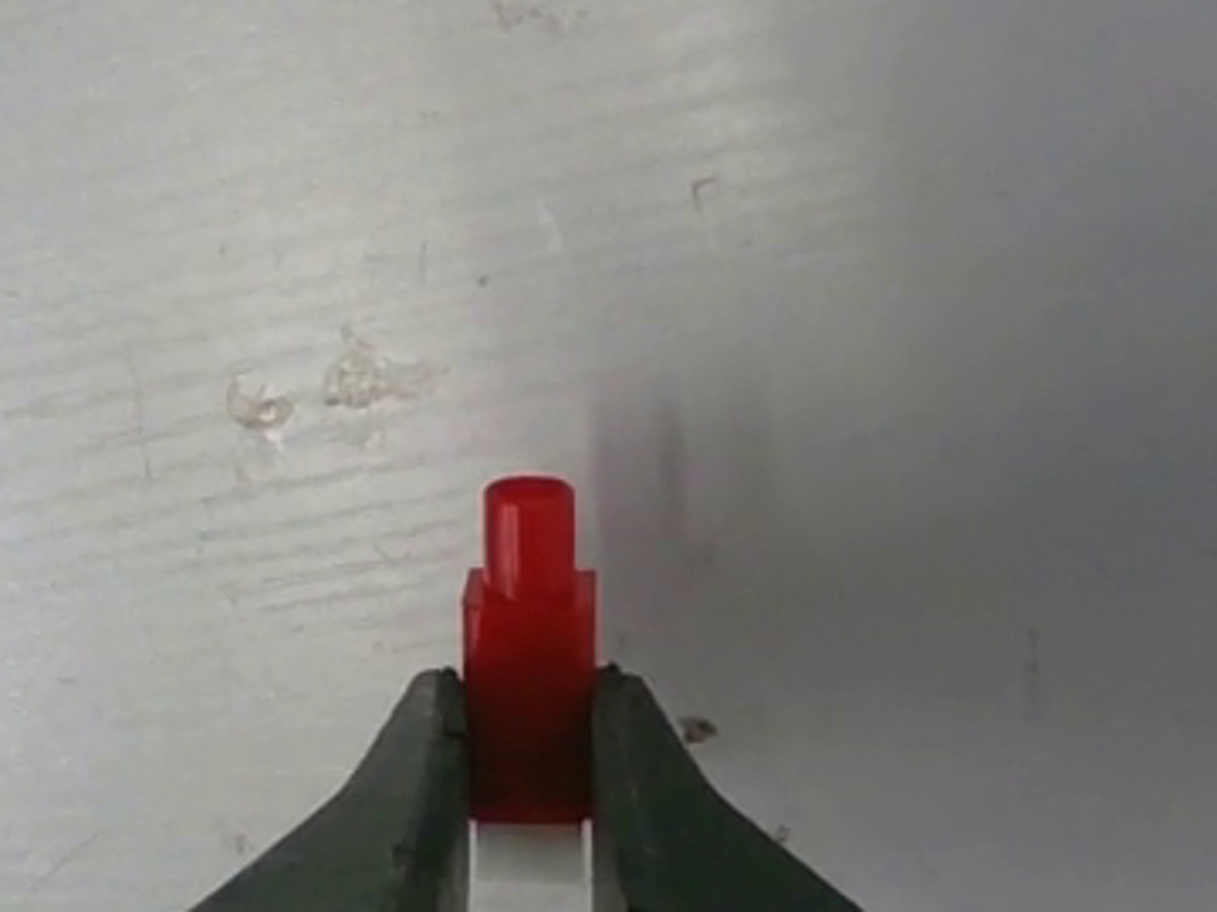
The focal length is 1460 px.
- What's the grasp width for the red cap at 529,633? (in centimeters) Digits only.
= 1.2
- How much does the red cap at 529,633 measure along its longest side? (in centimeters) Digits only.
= 3.3
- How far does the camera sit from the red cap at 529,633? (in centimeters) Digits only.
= 14.0
